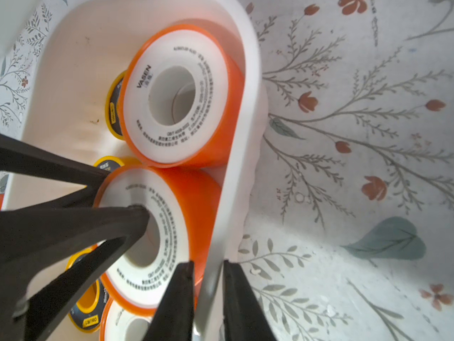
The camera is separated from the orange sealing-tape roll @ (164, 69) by 0.134 m.
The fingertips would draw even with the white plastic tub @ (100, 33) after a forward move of 0.119 m.
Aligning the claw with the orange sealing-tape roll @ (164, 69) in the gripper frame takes 0.025 m to the left and 0.061 m up.
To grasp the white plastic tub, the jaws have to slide left.
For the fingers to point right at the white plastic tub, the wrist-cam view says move up.
